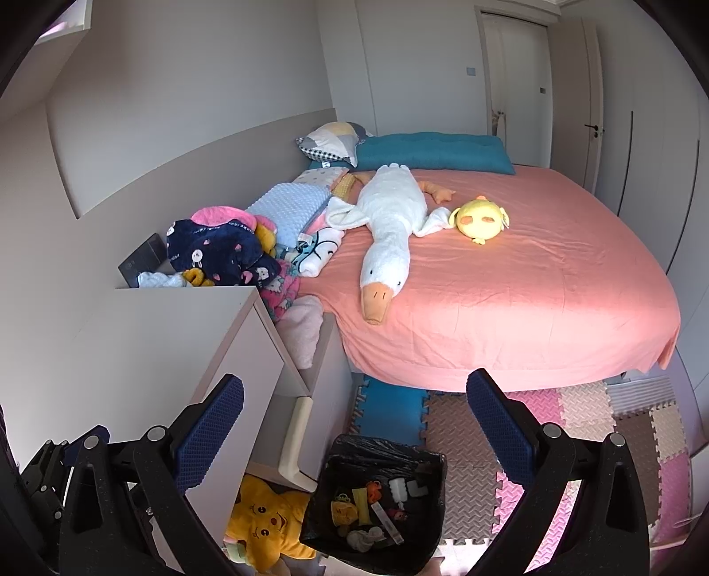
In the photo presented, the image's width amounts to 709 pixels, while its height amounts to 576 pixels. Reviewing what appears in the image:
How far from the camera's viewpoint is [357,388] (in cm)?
106.7

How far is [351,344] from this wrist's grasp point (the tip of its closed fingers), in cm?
73.4

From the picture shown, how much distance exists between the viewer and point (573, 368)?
739 millimetres

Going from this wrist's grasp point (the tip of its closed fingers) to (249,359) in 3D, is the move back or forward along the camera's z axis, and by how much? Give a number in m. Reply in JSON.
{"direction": "forward", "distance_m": 0.251}

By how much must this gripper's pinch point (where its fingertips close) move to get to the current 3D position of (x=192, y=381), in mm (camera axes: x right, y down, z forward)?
(-196, 64, 145)

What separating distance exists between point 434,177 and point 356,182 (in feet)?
1.540

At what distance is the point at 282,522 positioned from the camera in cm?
61.8

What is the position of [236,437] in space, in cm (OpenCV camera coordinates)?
(-17.1, 20.2, 33.1)

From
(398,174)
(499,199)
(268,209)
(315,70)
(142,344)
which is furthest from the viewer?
(315,70)

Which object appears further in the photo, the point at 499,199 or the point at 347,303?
the point at 499,199

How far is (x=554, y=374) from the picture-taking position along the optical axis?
777 mm

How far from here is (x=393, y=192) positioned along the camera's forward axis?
3.154 ft

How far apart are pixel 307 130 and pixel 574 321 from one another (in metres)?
1.966

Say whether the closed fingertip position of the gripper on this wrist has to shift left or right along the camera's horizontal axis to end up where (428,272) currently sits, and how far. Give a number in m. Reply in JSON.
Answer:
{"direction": "right", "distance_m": 0.221}

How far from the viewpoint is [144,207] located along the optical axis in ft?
1.921

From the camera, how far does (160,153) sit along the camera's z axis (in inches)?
23.85

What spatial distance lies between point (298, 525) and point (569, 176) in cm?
336.9

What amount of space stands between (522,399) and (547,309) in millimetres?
430

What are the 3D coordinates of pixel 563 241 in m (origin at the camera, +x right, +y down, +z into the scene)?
(0.846, -0.229, 0.846)

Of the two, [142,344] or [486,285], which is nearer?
[142,344]

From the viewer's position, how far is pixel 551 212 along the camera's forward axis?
103.2 cm

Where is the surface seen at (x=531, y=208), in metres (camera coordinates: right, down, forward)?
(0.862, -0.437, 1.070)

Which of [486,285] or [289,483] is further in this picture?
[486,285]

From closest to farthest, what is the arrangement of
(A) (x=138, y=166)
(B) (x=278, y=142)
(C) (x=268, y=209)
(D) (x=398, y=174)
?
(A) (x=138, y=166), (C) (x=268, y=209), (D) (x=398, y=174), (B) (x=278, y=142)

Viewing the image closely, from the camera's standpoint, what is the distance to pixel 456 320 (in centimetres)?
73.2

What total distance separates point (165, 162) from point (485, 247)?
3.683 feet

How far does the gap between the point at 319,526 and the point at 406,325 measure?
0.634m
